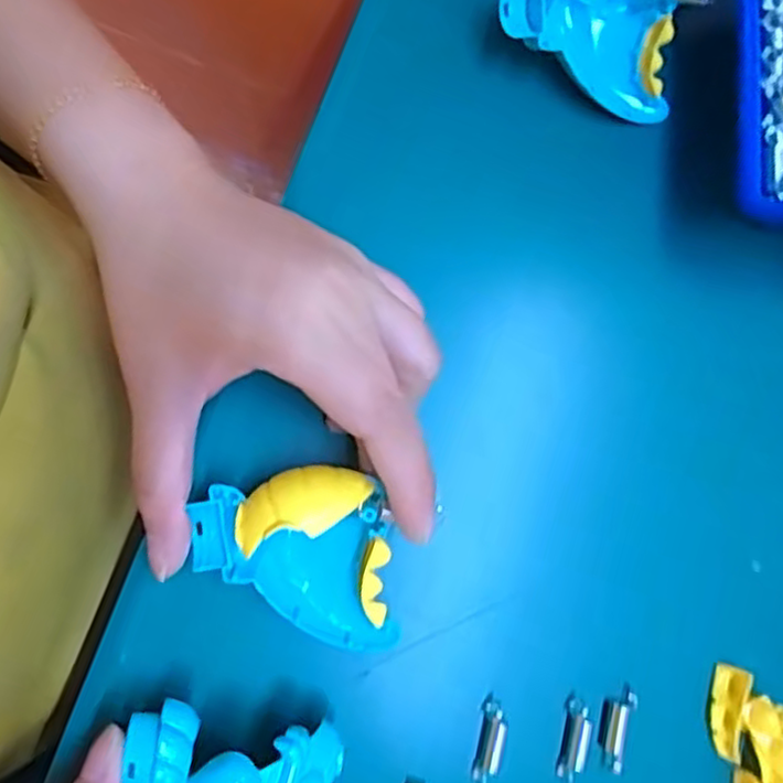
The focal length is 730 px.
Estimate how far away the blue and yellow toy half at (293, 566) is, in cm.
24.0
